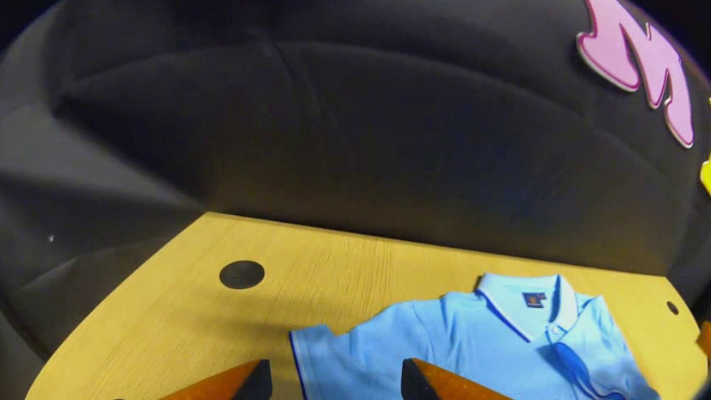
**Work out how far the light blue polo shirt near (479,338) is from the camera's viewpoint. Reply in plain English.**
The depth is 0.226 m.

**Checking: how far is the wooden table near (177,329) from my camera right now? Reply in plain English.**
0.178 m.

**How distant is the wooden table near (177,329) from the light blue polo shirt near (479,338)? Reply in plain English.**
roughly 0.286 m

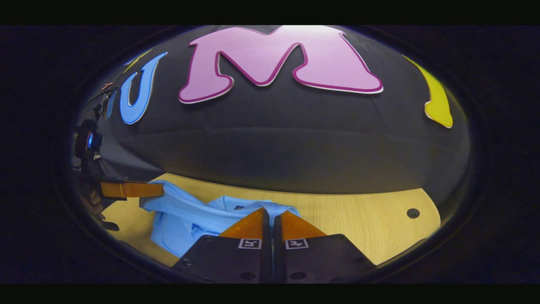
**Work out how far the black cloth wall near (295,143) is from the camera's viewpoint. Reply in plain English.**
The depth is 0.232 m.

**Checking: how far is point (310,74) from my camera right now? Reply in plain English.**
0.134 m.

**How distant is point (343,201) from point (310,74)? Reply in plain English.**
roughly 0.355 m

